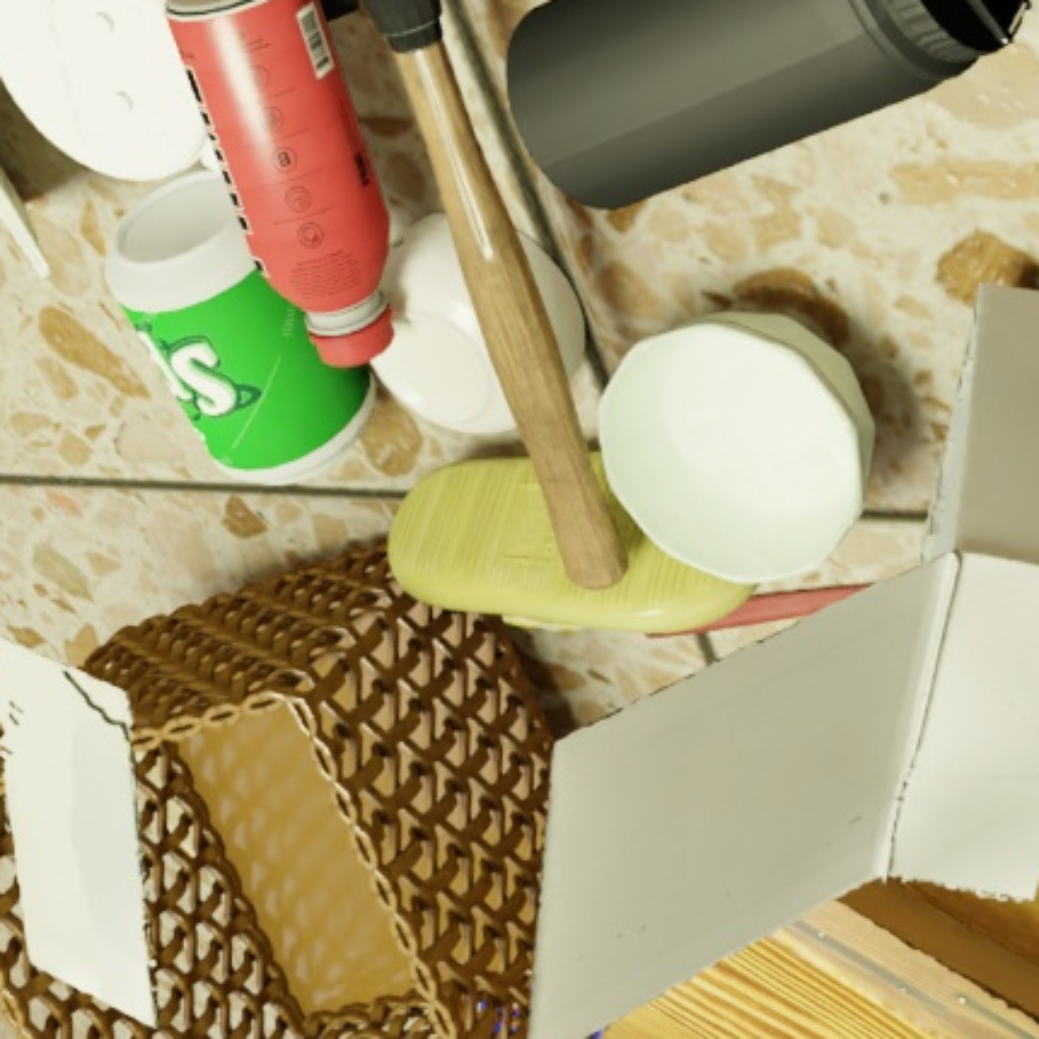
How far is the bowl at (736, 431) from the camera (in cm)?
92.8
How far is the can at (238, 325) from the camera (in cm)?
104.0
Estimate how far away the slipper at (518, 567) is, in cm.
101.9
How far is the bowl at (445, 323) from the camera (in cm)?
100.4
